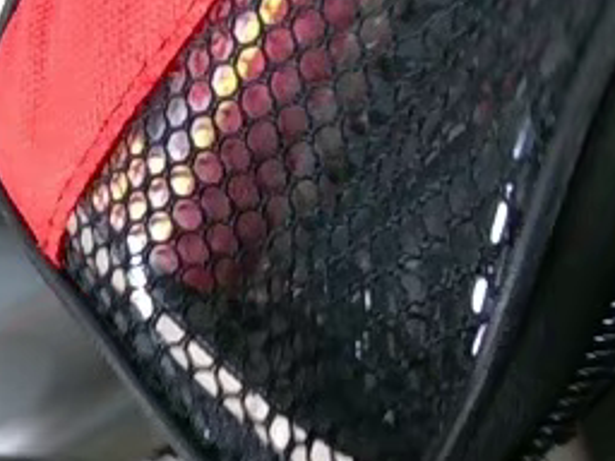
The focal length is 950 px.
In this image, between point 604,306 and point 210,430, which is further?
point 210,430

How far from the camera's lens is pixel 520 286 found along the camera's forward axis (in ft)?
0.278

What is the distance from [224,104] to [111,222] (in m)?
0.028

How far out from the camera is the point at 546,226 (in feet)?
0.272

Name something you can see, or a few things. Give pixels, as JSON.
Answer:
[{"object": "black mesh pocket", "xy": [436, 97]}]

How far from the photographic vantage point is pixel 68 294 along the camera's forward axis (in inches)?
5.71

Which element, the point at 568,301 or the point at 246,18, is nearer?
the point at 568,301

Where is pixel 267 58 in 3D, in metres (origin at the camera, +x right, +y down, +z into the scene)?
(-0.005, -0.021, 0.117)

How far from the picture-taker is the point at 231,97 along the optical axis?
121 millimetres

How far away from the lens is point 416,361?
3.75 inches

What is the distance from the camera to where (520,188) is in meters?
0.085

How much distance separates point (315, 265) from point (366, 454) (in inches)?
0.87

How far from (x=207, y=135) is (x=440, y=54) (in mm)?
37

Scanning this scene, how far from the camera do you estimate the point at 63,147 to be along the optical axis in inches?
5.74

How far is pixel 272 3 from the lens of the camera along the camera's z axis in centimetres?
11.7

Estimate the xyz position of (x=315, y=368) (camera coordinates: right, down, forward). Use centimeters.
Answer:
(0.1, 1.6, 10.8)
